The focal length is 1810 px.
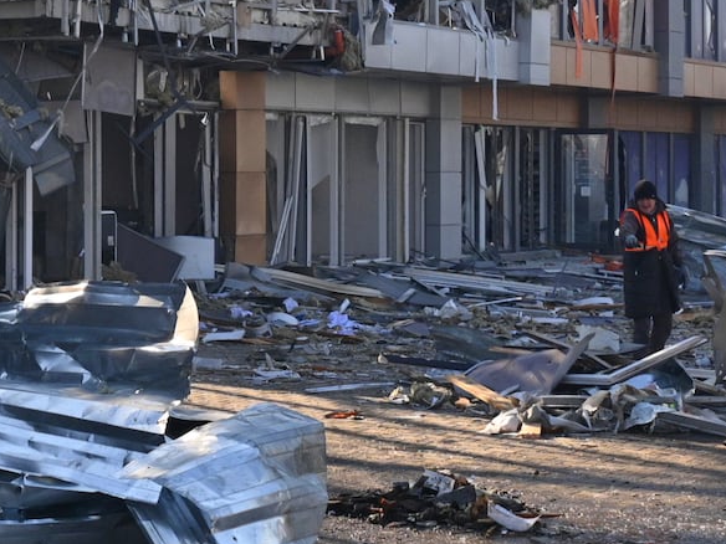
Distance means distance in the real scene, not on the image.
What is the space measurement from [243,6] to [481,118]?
947cm

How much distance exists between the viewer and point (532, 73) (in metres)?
32.7

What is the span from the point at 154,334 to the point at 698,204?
32.8 m

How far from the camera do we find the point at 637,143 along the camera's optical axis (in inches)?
1544

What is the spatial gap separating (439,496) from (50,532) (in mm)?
2918

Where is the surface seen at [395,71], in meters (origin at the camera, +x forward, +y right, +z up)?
(28.51, 0.52, 3.15)

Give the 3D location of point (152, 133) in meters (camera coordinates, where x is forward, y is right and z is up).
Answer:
(24.11, -2.82, 1.85)

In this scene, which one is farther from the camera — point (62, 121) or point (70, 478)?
point (62, 121)

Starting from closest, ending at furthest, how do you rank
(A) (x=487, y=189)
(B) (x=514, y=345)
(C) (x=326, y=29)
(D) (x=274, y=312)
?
1. (B) (x=514, y=345)
2. (D) (x=274, y=312)
3. (C) (x=326, y=29)
4. (A) (x=487, y=189)

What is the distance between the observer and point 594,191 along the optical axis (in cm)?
3729

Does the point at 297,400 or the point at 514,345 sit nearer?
the point at 297,400

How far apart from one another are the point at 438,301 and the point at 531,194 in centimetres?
1209

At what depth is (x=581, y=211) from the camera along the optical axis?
3687 cm

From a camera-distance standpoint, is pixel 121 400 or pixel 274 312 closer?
pixel 121 400

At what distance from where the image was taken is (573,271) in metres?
29.1

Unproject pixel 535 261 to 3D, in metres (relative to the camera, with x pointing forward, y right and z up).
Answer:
(31.37, 2.90, 0.20)

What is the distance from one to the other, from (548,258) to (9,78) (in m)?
13.1

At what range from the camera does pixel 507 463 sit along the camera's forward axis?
1212cm

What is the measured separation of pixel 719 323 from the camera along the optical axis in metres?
14.3

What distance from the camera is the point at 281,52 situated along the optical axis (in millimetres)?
25396

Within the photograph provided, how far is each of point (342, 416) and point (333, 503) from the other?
3.67m

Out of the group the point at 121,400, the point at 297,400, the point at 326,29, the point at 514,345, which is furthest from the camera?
the point at 326,29

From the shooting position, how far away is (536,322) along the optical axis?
847 inches
